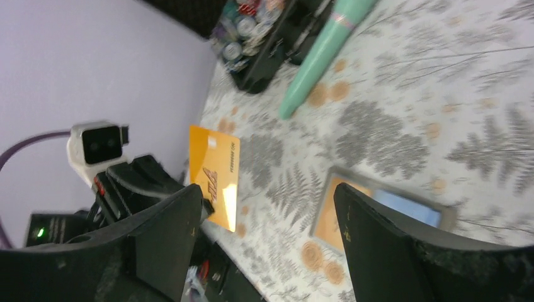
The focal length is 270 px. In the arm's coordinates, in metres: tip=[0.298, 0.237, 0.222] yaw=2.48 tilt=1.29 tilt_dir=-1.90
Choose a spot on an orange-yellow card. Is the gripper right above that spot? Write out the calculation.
Orange-yellow card: at (214, 146)
Spot straight below the gripper: (420, 204)
Error right in the picture ≈ -0.075 m
Error up in the picture ≈ 0.043 m
Picture right, in the arm's axes = (cos(yaw), sin(yaw)) = (cos(2.48), sin(2.48)) = (-0.789, 0.614)
Picture up, in the arm's axes = (-sin(yaw), cos(yaw)) = (-0.614, -0.789)
Move = error right × picture right + error up × picture up = -0.075 × (-0.789, 0.614) + 0.043 × (-0.614, -0.789) = (0.033, -0.080) m
Target = tip + move = (0.298, 0.237) + (0.033, -0.080) = (0.331, 0.157) m
Length of the move = √(0.033² + (-0.080)²) = 0.087 m
Lined up (within 0.02 m)? 0.087 ≥ 0.02, so no
